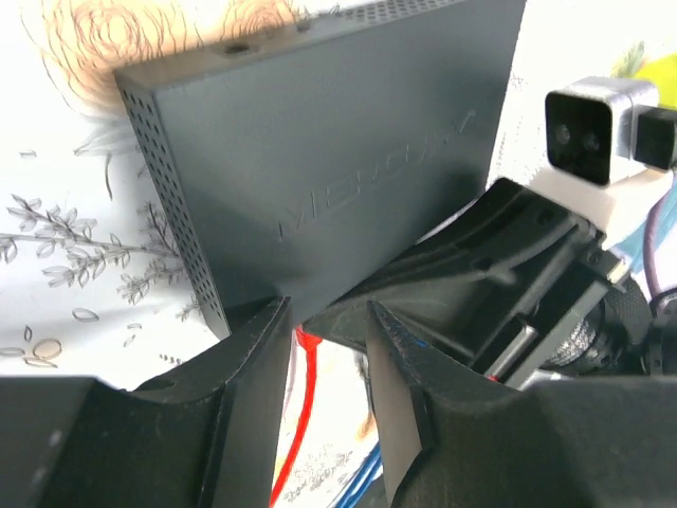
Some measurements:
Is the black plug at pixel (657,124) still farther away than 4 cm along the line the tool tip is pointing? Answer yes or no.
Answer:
Yes
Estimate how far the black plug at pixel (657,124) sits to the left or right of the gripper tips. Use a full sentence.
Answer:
To line the gripper up with the black plug at pixel (657,124), it needs to move 13.0 cm to the right.
